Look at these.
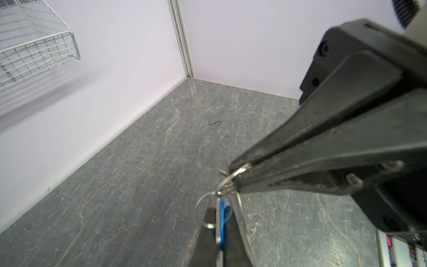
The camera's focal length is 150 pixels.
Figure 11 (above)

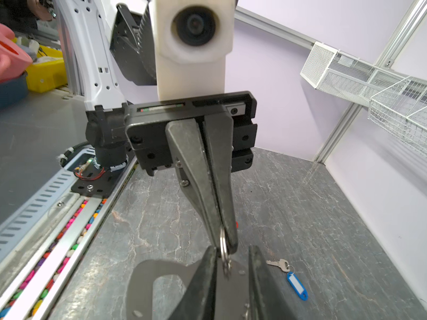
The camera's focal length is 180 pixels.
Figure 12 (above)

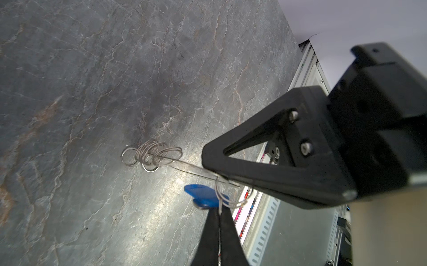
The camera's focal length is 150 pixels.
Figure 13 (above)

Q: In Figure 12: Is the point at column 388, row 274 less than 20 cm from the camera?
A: No.
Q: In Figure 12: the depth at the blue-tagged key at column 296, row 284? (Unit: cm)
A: Approximately 34.4 cm.
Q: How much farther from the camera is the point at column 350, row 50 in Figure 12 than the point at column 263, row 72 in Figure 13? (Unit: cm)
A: 20.9 cm.
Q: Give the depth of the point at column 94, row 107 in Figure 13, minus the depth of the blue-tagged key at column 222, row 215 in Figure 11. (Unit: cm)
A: 9.9 cm.
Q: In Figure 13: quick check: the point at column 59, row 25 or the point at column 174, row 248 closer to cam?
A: The point at column 59, row 25.
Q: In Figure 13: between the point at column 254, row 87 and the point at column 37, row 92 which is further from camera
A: The point at column 254, row 87.
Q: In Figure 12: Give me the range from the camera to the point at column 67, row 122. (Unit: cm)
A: Approximately 55.8 cm.
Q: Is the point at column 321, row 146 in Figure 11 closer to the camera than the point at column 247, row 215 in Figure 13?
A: Yes.
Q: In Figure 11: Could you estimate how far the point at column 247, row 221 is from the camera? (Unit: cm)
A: Approximately 30.9 cm.
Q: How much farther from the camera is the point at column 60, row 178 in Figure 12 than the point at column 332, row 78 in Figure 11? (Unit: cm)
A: 35.0 cm.
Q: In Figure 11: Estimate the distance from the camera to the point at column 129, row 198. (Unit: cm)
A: Approximately 37.0 cm.
